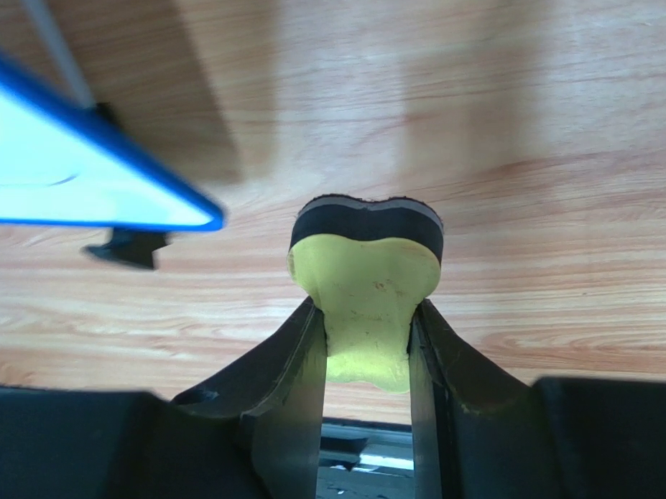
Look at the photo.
Question: Give the 3D distance separating the yellow foam eraser at <366, 293> and the whiteboard at <42, 176>.
Answer: ~0.112 metres.

Question: How far is it from pixel <382, 34> over to pixel <458, 344>?
Answer: ~0.103 metres.

Question: I want to know how far the yellow foam eraser at <366, 293> is from the camera.
Answer: ~0.117 metres.

Question: camera distance: pixel <249, 90> less than pixel <382, 34>? True or false?
Answer: False.

Question: Can you tell how far pixel <20, 324> is from the camera?
Answer: ~0.339 metres.

Question: please estimate depth for the whiteboard at <42, 176>
Answer: ~0.153 metres.

Question: Depth-wise, which is further back, pixel <62, 360> or pixel <432, 153>?
Answer: Pixel <62, 360>.

